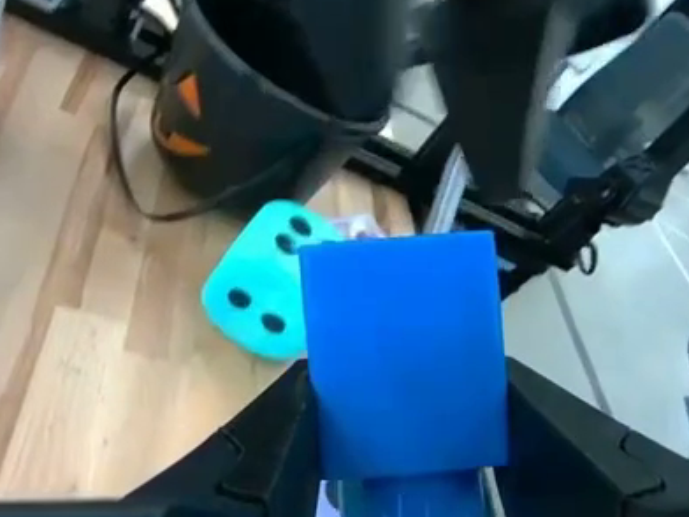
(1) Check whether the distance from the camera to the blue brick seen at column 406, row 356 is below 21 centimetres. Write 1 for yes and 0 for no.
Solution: 1
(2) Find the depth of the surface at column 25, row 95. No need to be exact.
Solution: 45 centimetres.
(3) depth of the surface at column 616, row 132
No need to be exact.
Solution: 252 centimetres.
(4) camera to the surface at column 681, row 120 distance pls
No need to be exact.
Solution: 67 centimetres.
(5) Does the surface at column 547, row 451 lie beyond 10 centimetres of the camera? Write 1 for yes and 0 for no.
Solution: 0
